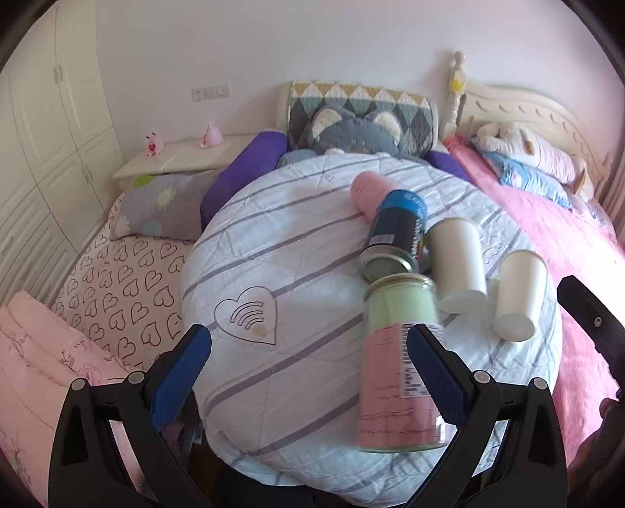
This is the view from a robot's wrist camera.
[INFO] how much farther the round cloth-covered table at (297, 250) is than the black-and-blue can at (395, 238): 0.068 meters
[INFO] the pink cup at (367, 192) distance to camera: 0.301 meters
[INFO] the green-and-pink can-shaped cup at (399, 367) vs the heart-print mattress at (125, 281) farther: The heart-print mattress
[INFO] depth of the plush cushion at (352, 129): 0.843 meters
